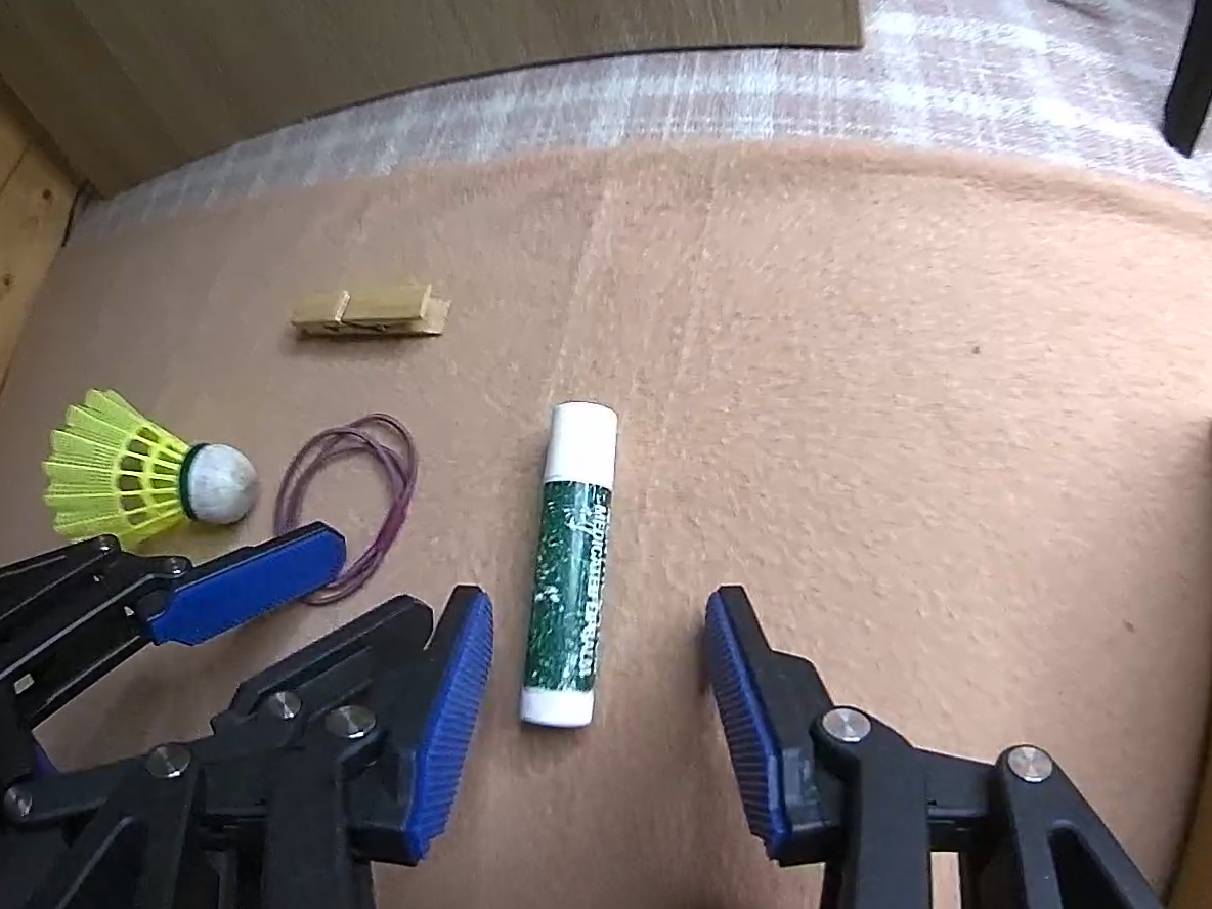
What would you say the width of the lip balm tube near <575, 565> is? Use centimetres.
Somewhere near 1.5 centimetres.

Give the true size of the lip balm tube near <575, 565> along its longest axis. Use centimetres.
7.1 centimetres end to end.

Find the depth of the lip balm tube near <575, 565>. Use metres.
0.130 metres from the camera.

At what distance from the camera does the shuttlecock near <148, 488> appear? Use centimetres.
Approximately 17.0 centimetres.

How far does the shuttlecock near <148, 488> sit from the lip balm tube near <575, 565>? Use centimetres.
About 14.9 centimetres apart.

